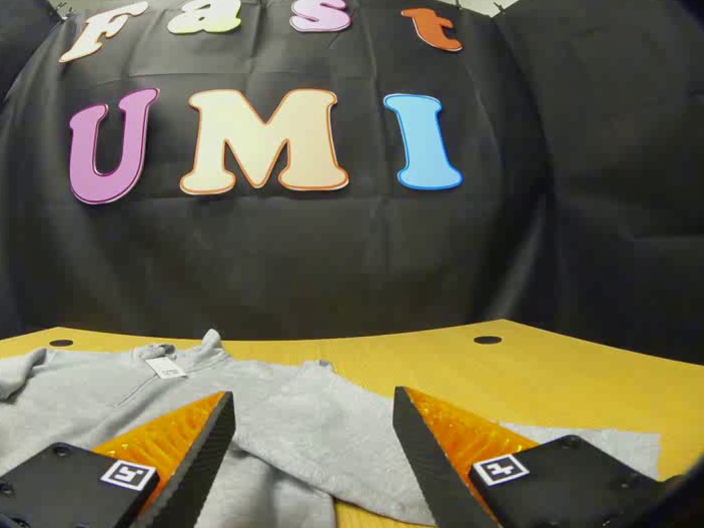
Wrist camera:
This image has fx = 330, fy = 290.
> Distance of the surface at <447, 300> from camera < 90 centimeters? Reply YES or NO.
YES.
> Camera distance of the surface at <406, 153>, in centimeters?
Somewhere near 70.5 centimeters.
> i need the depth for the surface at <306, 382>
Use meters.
It's roughly 0.372 meters from the lens.
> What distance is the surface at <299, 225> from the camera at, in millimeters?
650 millimeters, roughly.
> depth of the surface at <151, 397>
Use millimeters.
The depth is 296 millimeters.
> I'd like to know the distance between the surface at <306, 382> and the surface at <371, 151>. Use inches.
My estimate is 22.1 inches.
